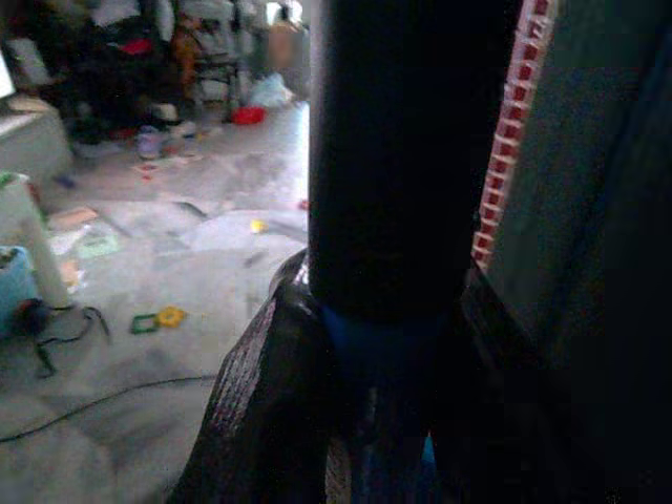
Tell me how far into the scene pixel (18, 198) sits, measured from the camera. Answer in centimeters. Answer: Roughly 101.4 cm from the viewpoint.
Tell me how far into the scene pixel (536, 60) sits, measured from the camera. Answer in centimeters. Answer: Roughly 40.6 cm from the viewpoint.
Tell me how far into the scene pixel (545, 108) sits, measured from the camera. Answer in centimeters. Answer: Roughly 42.7 cm from the viewpoint.
